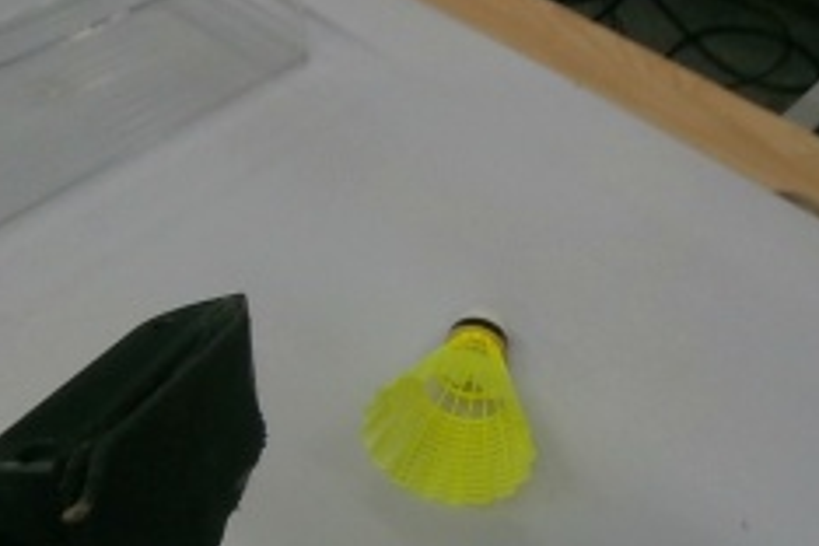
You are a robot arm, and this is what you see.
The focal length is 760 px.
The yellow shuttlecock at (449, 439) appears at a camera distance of 30.2 cm.
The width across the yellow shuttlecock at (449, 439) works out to 5.7 cm.
